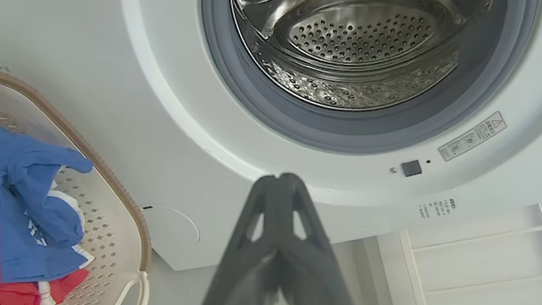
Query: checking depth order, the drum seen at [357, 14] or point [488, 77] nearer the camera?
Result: Point [488, 77] is in front.
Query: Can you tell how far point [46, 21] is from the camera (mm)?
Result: About 467 millimetres.
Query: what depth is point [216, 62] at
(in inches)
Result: Looks like 18.9 inches.
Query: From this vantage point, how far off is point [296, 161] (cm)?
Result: The depth is 55.2 centimetres.
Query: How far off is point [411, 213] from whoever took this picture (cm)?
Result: Depth: 54.8 centimetres.
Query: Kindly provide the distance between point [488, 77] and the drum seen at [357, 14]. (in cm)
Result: roughly 41.1 centimetres
